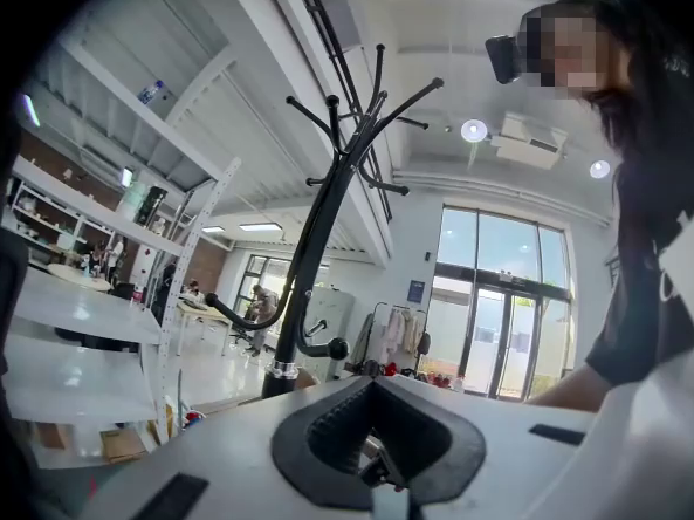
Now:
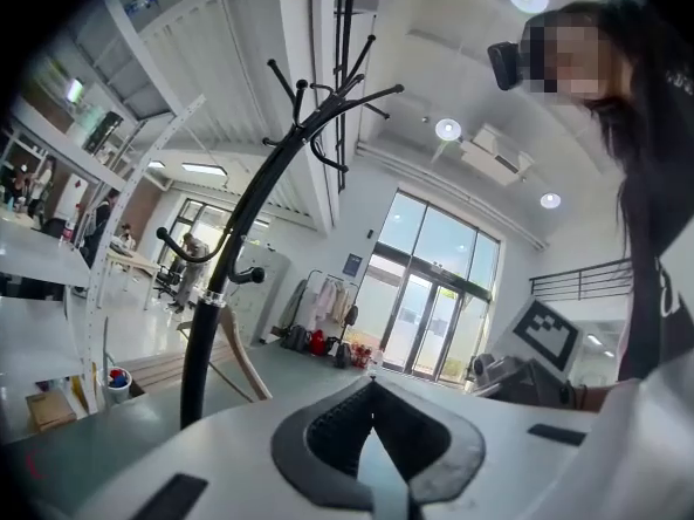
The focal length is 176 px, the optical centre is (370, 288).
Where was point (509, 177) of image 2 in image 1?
[551, 158]
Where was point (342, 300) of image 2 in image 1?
[411, 329]
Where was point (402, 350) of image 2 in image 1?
[483, 374]
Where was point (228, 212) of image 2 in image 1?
[289, 261]
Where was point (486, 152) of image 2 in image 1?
[518, 141]
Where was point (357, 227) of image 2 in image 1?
[413, 253]
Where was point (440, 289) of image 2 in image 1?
[514, 299]
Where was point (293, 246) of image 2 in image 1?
[354, 283]
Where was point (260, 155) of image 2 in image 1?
[307, 205]
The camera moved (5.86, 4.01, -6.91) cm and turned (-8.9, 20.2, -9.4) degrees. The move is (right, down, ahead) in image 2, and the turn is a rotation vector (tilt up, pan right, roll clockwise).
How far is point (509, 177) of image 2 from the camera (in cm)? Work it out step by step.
Match in image 1: (551, 158)
Lens distortion: too large to triangulate
Estimated depth ~ 321.7 cm
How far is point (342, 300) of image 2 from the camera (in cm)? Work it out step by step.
Match in image 1: (411, 329)
Lens distortion: small
With the camera's turn undone = (411, 329) rotated by (8.9, -20.2, 9.4) degrees = (343, 301)
Disparity in x = 343 - 342 = 1 px, too small to triangulate
Estimated depth ~ 336.1 cm
